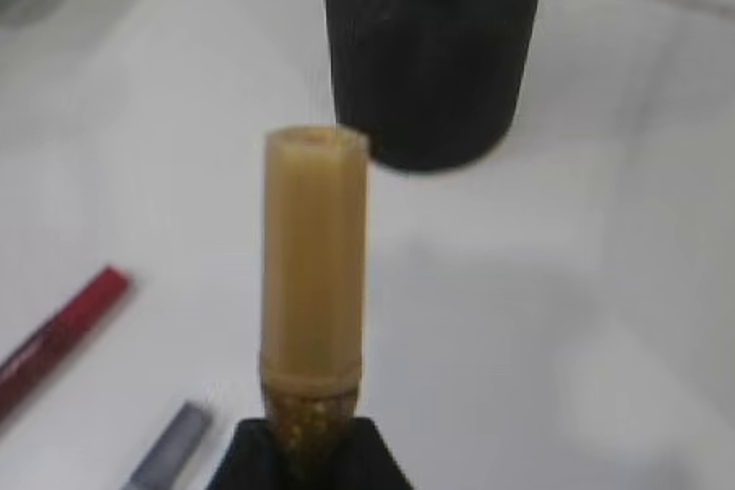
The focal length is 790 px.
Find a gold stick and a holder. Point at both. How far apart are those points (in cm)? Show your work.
Gold stick: pixel (317, 257), depth ≈ 9.9 cm
Holder: pixel (435, 52), depth ≈ 27.4 cm
Gap across the image ≈ 8.5 cm
Depth gap = 27.4 - 9.9 = 17.5 cm
Distance = √(gap across the image² + depth gap²) = √(8.5² + 17.5²) = 19.5 cm
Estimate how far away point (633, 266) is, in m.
0.32
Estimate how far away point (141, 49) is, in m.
0.40
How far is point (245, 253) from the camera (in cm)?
33.7
